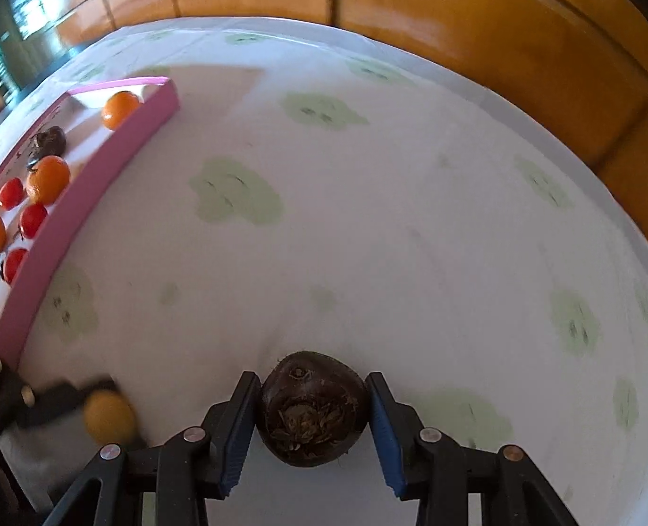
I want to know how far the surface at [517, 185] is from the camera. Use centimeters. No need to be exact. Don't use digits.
Eighteen centimetres.
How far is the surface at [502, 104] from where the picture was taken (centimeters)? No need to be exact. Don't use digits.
Twenty-three centimetres.
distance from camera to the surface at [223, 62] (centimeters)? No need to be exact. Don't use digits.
Twenty-three centimetres.
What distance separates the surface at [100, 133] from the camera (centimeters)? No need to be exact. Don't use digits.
Eighteen centimetres.
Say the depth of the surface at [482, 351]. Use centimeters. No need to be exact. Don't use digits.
Thirteen centimetres.
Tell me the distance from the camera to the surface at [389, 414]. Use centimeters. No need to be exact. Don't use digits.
Eight centimetres.
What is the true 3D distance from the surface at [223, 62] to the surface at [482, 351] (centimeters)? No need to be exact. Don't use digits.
Thirty-three centimetres.
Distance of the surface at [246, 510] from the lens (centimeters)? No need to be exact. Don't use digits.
Nine centimetres.
